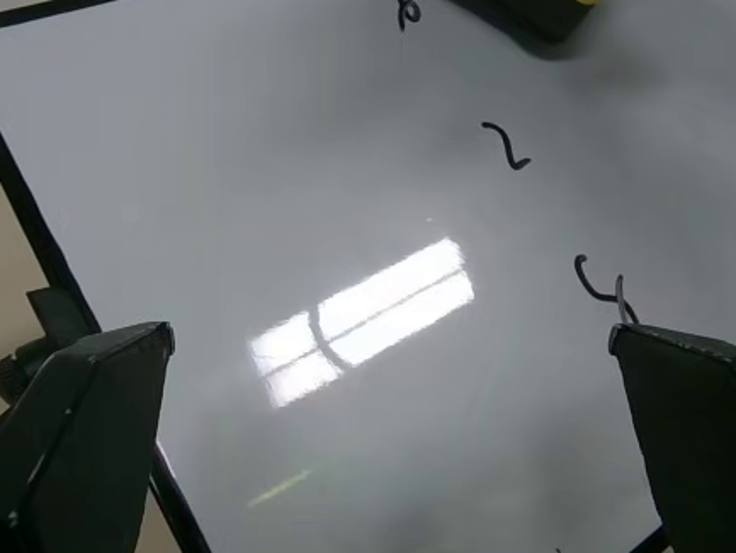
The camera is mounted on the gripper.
[request] Could you work out the distance between the top squiggle at [401, 4] and pixel [362, 38]?
[reply] Roughly 0.020 m
[request] How far off is the top squiggle at [401, 4] from whoever took this picture?
[reply] Roughly 0.208 m
[request] Which is closer to the camera if you compare pixel [570, 14] and pixel [218, 295]?
[reply] Pixel [218, 295]
[request] What is the range offset of pixel [452, 102] behind pixel [133, 441]?
[reply] Roughly 0.114 m
[request] How far from the camera would you say pixel [452, 216] is?
[reply] Roughly 0.182 m
[request] pixel [352, 414] further than 0.2 m from cam
[reply] No
